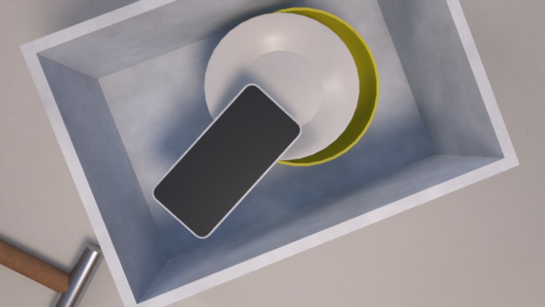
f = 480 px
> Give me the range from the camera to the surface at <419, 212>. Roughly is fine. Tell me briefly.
607 mm from the camera.
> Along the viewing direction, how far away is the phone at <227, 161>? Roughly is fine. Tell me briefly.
474 mm or so.
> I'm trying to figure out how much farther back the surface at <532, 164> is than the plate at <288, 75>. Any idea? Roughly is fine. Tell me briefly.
That's about 91 mm.
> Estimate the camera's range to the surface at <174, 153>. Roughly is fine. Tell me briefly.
Estimated at 590 mm.
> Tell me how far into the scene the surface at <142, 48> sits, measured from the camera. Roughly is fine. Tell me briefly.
Roughly 527 mm from the viewpoint.
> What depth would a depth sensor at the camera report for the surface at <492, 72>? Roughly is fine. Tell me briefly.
608 mm.
